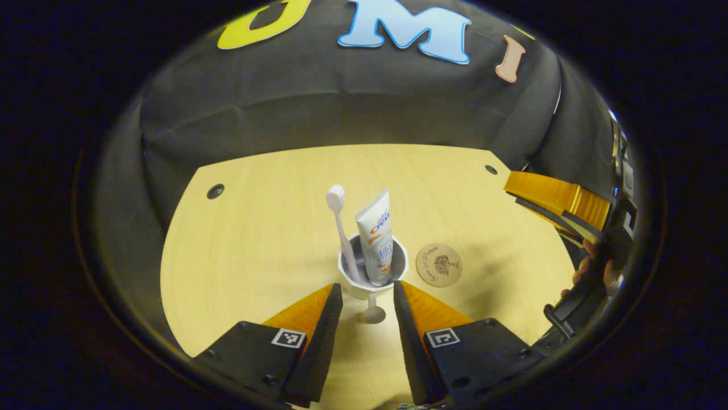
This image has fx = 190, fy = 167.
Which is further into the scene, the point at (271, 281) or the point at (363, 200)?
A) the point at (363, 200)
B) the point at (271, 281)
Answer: A
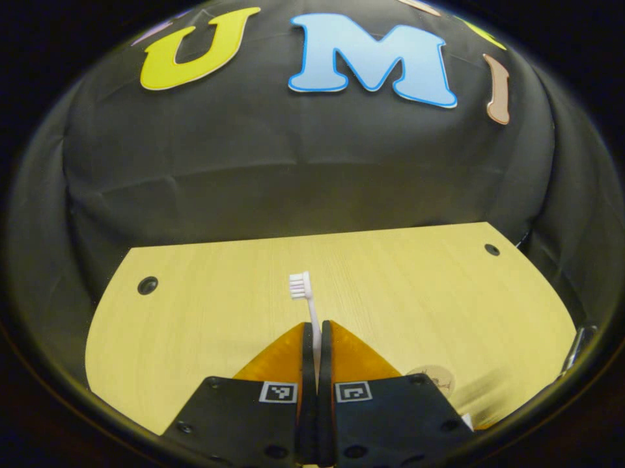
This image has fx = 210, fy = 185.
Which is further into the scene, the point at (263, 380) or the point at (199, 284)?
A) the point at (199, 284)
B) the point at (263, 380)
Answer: A
